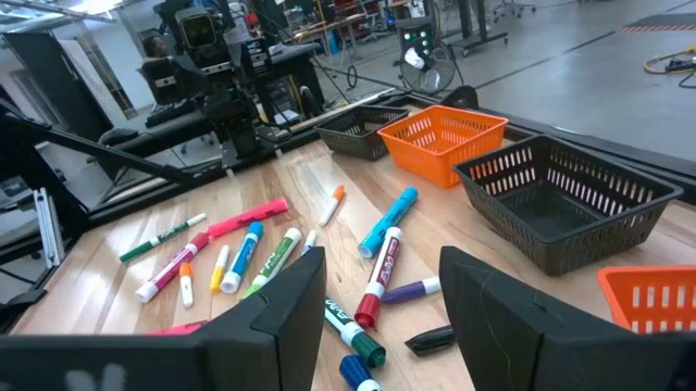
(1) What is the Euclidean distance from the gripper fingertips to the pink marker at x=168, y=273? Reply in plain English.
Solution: The pink marker at x=168, y=273 is 16.2 inches away.
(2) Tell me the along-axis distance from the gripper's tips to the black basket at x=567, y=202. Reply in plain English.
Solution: Something like 9.3 inches.
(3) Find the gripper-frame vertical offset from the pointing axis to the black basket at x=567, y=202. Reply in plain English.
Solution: The gripper's vertical error to the black basket at x=567, y=202, expressed in its own frame, is 2.9 inches down.
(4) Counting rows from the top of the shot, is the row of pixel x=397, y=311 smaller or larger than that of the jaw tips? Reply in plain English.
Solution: The row number is larger for pixel x=397, y=311.
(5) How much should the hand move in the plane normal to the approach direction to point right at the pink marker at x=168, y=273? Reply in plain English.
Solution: The sideways and vertical offset from the gripper's axis to the pink marker at x=168, y=273 is 9.4 inches left and 7.4 inches down.
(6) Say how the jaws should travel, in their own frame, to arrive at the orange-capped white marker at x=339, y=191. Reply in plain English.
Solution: It's 1.0 inches left, 4.5 inches down and 14.7 inches forward in the gripper's frame.
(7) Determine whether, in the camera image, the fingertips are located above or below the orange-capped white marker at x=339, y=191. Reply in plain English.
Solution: In the camera image, the fingertips are below the orange-capped white marker at x=339, y=191.
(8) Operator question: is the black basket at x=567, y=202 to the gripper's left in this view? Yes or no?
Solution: no
